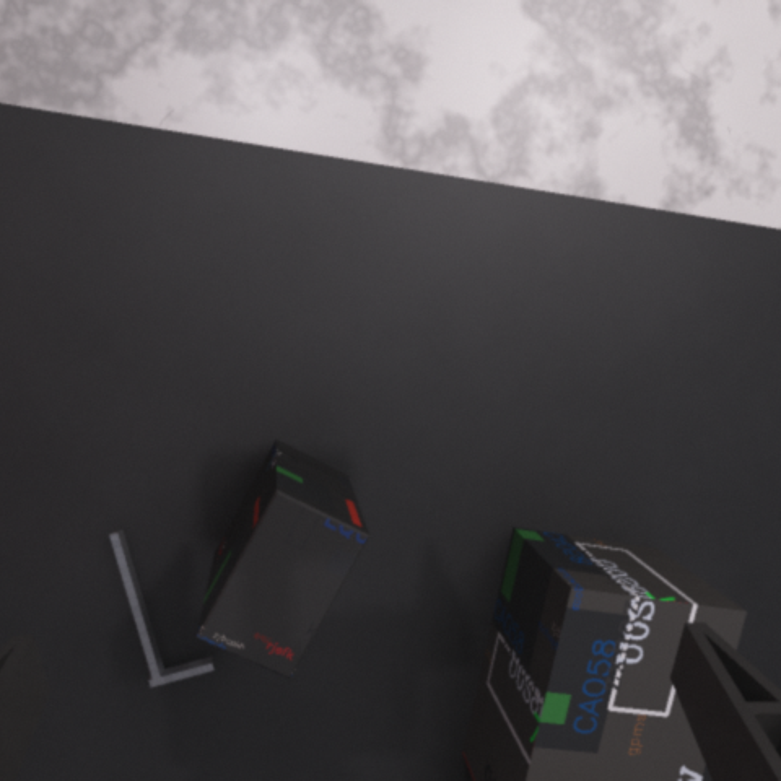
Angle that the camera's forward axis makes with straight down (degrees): 13
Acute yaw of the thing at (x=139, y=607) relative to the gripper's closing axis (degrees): 78
